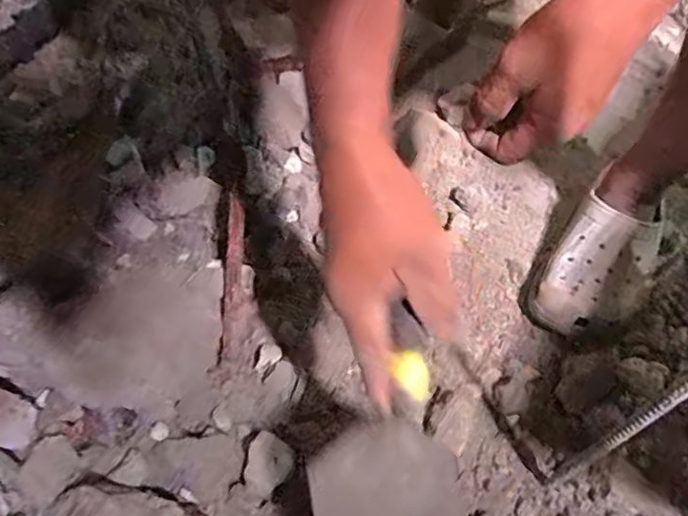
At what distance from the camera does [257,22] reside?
2.607ft

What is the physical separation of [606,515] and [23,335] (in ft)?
1.868

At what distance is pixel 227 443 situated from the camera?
479 millimetres

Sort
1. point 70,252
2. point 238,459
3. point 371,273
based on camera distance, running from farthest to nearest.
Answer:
point 70,252
point 238,459
point 371,273

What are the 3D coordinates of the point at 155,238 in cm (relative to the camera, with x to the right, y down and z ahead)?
(-20.8, -2.1, 65.0)

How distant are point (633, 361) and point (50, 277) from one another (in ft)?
2.009

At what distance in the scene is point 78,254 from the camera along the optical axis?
629 millimetres

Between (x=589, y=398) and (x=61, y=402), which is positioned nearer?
(x=61, y=402)

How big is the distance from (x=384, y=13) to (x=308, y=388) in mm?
349

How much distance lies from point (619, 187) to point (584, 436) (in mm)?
280

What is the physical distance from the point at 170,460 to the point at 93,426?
72mm

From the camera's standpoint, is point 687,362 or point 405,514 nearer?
point 405,514

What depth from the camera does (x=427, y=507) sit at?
0.371m

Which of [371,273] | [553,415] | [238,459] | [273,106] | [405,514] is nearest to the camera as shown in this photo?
[371,273]

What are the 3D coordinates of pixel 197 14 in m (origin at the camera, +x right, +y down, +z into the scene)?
(-0.180, -0.301, 0.724)

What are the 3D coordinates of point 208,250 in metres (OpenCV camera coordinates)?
(-0.146, -0.008, 0.633)

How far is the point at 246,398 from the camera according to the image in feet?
1.707

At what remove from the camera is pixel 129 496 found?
1.378ft

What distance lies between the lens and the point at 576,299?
0.585 meters

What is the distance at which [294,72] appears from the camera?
0.816m

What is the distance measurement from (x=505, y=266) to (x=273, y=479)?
0.363 m

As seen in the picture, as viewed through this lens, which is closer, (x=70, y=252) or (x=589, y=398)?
(x=589, y=398)

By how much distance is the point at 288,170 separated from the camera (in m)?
0.700
